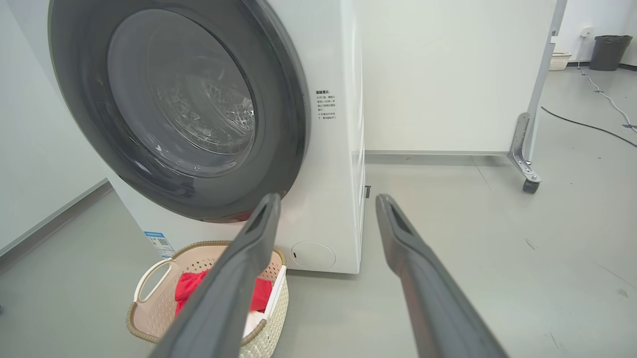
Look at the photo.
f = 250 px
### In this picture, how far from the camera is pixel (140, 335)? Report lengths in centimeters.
37.6 centimeters

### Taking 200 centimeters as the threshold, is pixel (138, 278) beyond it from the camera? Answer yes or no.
No

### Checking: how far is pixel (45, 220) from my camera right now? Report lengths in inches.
33.1 inches

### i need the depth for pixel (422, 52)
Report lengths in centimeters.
74.7 centimeters

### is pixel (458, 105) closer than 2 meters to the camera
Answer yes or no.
Yes

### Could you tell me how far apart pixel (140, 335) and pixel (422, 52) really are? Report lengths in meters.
0.955 meters

